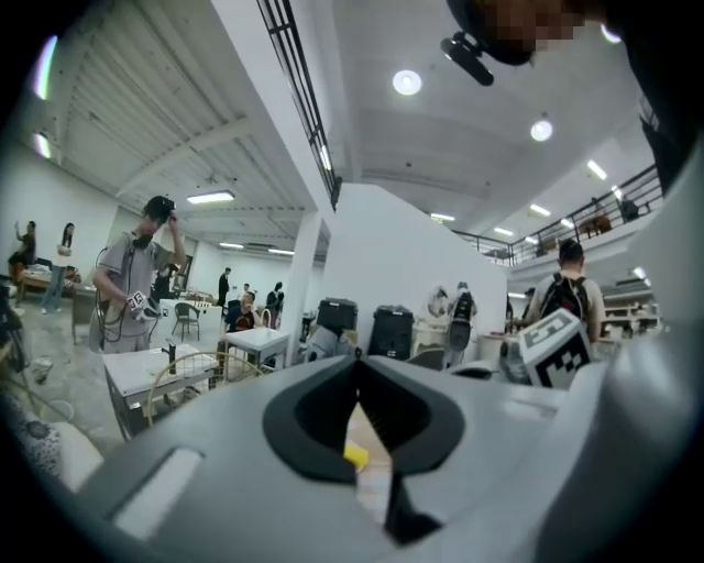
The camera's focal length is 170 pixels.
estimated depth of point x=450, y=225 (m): 7.98
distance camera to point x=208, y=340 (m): 2.80
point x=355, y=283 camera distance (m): 3.12
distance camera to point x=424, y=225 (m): 3.29
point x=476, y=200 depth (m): 5.85
